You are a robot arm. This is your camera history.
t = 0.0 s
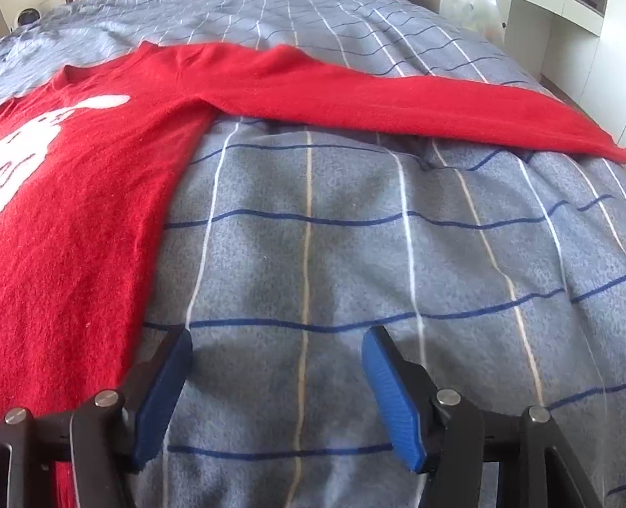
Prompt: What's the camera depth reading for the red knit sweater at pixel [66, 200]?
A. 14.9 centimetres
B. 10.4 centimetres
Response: A.

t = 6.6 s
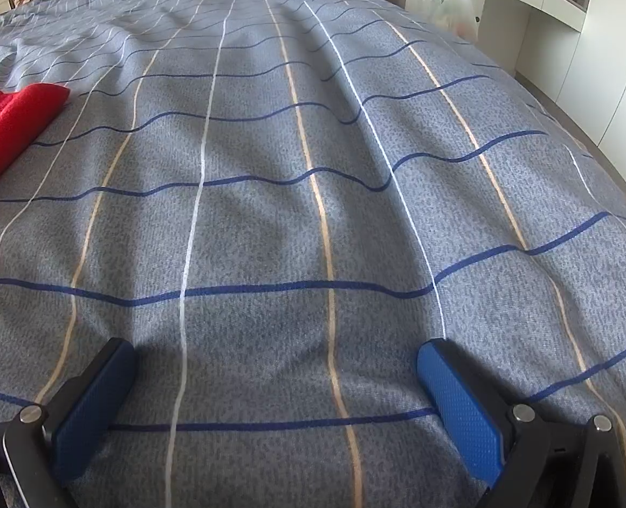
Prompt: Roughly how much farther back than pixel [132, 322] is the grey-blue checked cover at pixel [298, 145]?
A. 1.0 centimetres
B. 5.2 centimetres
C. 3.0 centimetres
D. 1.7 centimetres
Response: B.

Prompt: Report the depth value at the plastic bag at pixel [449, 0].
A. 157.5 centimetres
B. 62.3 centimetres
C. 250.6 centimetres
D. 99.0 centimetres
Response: D.

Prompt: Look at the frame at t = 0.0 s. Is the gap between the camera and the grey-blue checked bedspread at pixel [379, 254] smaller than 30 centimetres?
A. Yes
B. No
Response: A.

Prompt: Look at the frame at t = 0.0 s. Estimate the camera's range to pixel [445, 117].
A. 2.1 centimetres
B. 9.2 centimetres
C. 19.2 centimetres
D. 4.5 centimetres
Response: C.

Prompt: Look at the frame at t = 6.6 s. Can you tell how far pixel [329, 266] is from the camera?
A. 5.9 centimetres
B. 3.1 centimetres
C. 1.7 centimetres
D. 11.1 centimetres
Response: D.

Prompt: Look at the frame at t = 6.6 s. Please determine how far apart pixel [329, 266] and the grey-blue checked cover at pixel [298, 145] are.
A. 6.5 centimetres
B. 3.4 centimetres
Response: A.

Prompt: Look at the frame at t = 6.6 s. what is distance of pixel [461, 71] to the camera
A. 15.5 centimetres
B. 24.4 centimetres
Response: A.

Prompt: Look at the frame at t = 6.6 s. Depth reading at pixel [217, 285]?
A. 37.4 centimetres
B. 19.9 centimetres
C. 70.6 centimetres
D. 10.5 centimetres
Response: D.

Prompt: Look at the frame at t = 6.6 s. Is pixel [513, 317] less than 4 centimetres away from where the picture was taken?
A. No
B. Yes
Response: A.

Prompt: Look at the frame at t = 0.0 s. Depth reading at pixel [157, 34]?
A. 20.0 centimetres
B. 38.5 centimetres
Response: B.

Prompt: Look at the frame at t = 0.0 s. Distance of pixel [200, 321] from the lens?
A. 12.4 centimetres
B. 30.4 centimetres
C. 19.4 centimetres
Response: A.

